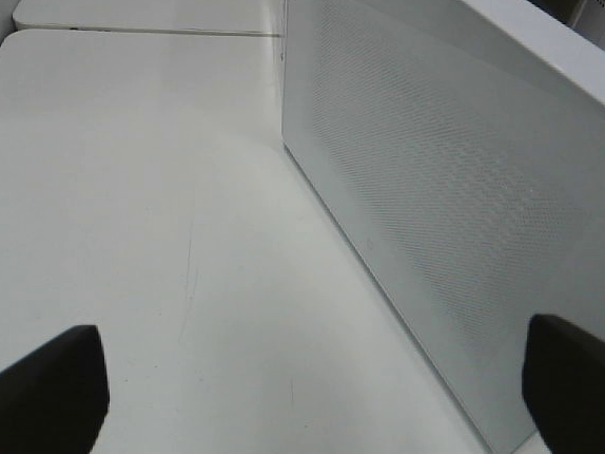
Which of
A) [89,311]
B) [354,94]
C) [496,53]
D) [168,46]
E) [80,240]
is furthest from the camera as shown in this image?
[168,46]

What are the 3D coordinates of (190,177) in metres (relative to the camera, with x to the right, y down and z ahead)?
(-0.114, -0.050, 0.531)

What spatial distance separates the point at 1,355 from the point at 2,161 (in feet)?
0.717

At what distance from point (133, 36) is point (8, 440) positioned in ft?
2.245

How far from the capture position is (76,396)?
10.7 centimetres

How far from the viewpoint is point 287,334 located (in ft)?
1.403

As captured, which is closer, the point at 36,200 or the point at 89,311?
the point at 89,311

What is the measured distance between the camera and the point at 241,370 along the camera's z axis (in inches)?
16.05

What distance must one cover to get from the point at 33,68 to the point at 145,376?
1.412ft

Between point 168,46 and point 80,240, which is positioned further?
point 168,46

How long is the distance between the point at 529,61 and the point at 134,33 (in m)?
0.585

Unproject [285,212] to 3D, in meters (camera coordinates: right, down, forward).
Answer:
(-0.017, -0.014, 0.508)

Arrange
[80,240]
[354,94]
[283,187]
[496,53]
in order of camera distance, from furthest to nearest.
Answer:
[283,187] > [80,240] > [354,94] > [496,53]

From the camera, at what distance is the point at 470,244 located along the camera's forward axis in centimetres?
31.9

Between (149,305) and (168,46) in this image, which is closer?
(149,305)

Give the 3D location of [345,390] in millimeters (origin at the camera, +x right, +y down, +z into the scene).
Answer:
(33, 124, 401)

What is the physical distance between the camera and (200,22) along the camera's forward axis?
2.334 ft

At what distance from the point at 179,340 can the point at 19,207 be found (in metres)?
0.213

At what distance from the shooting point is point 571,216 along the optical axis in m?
0.244

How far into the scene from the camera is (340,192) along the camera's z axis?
0.464m

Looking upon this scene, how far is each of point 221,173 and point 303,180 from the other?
0.275 feet

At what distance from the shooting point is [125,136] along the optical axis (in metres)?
0.563

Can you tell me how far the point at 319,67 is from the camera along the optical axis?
42.1 centimetres
